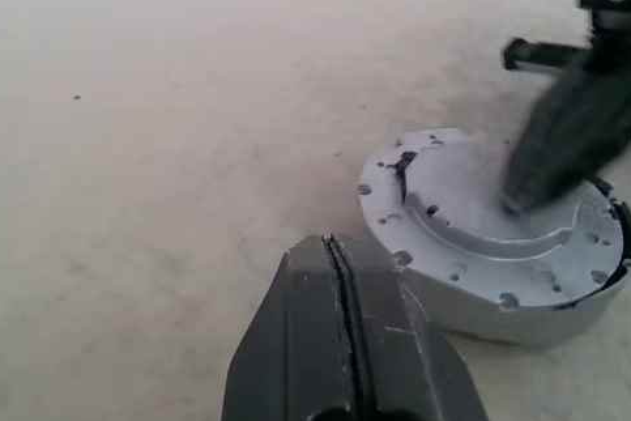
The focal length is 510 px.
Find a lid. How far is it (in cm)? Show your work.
Pixel: (498, 243)
Endpoints: (358, 191), (618, 290)
Span in the image = √((618 − 358)² + (290 − 191)²) = 278 px
True span ≈ 9.1 cm
Depth = focal length × true span ÷ span in the image = 510 × 9.1 ÷ 278 = 16.7 cm
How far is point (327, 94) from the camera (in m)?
0.300
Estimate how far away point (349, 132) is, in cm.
26.9
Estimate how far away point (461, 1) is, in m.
0.404
